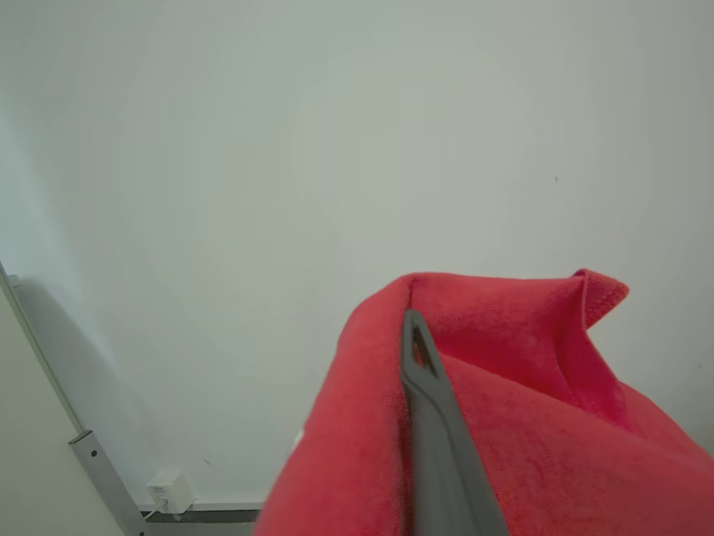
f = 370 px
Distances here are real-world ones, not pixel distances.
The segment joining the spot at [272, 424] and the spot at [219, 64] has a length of 68.4 cm.
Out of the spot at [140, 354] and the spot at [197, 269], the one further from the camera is the spot at [140, 354].
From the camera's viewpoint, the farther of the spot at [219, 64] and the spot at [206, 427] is the spot at [206, 427].
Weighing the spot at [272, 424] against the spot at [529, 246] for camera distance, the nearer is the spot at [529, 246].
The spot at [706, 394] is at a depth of 48.2 cm.
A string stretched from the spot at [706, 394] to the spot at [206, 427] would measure 98.2 cm.
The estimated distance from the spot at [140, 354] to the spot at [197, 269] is 28.7 cm.
